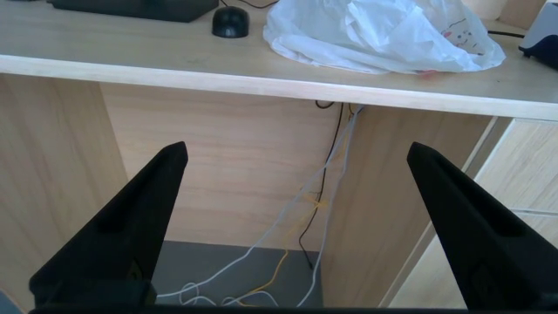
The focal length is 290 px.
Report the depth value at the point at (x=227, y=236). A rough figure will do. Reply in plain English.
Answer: About 110cm from the camera.
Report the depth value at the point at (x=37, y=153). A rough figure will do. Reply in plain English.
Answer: About 60cm from the camera.
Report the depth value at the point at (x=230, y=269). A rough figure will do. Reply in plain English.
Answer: About 105cm from the camera.
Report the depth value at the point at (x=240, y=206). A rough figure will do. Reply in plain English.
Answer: About 100cm from the camera.
